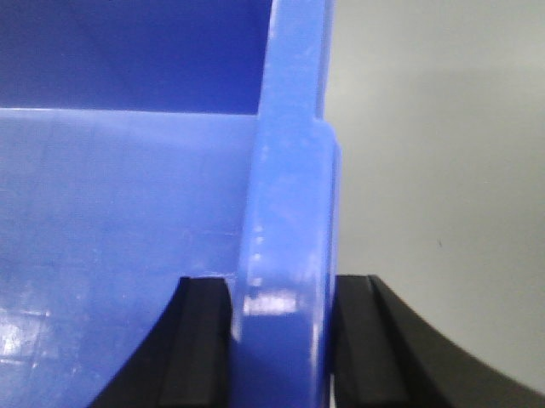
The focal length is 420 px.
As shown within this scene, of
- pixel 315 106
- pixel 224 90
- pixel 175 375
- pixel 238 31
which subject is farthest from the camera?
pixel 224 90

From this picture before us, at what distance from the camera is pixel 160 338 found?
8.5cm

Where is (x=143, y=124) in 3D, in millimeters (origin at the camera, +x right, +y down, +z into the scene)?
(-96, -50, 319)

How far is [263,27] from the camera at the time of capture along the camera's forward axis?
0.739 ft

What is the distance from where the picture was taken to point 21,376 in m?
0.262

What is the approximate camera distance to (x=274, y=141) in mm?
105

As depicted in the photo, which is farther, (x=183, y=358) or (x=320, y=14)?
(x=320, y=14)

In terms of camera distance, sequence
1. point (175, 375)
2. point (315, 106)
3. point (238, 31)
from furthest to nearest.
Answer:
point (238, 31), point (315, 106), point (175, 375)

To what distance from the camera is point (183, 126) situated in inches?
12.42

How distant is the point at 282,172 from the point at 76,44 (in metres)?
0.213

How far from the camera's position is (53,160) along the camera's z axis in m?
0.316

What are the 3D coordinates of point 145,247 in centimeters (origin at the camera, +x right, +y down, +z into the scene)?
(-8.5, 3.9, 28.4)

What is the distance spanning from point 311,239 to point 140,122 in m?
0.257

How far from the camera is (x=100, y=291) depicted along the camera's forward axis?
0.276 meters

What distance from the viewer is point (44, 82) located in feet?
0.963

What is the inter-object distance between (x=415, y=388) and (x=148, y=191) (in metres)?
0.255

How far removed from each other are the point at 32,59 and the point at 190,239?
15.3 cm

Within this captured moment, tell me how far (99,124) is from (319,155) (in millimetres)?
266

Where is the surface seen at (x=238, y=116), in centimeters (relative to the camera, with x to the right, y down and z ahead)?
(-2.4, -5.6, 31.3)

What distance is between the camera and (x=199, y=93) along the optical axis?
0.289 m

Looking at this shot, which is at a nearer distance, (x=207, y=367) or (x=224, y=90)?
(x=207, y=367)

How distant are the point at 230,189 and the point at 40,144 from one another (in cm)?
15.5
